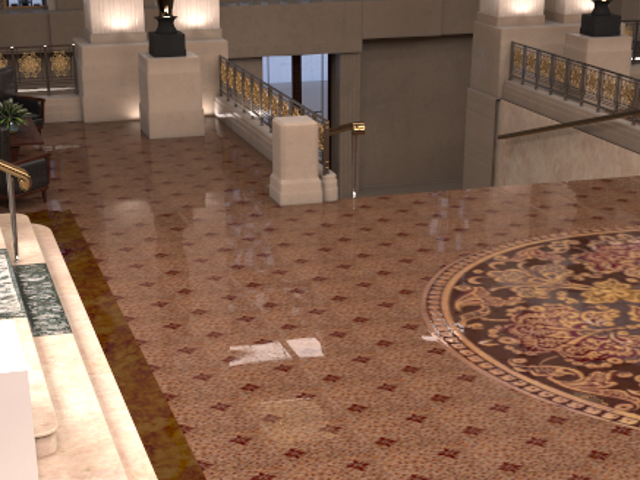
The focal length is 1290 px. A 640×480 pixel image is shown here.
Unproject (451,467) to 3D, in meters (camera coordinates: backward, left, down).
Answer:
(-7.35, -0.76, 1.31)

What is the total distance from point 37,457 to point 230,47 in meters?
18.1

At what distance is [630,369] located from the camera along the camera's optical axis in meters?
8.87

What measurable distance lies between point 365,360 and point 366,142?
17771 millimetres

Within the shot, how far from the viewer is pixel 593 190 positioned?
13.8 metres

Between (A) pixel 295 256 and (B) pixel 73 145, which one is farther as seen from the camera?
(B) pixel 73 145

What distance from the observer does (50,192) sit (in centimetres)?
1376

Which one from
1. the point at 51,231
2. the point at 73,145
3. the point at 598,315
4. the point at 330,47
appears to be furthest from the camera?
the point at 330,47

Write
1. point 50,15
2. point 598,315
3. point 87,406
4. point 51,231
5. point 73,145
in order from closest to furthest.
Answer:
point 87,406 < point 598,315 < point 51,231 < point 73,145 < point 50,15

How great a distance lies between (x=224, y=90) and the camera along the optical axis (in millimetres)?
17906

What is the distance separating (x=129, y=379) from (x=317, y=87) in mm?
17646

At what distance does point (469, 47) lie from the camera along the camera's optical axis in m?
26.7

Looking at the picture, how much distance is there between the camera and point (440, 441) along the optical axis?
7.70 metres

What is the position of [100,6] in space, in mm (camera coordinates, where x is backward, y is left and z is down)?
(-17435, 2868, -2999)

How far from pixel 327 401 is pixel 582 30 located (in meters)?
11.3

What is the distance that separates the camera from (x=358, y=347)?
9.26 metres

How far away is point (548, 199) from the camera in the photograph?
44.0ft

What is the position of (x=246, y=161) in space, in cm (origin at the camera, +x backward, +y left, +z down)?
(-1516, 85, -88)

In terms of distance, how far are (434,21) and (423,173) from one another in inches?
124

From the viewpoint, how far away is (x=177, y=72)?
16329 mm

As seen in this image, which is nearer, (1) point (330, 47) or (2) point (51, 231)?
(2) point (51, 231)

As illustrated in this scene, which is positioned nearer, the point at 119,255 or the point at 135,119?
the point at 119,255

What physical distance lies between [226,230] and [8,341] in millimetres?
5380
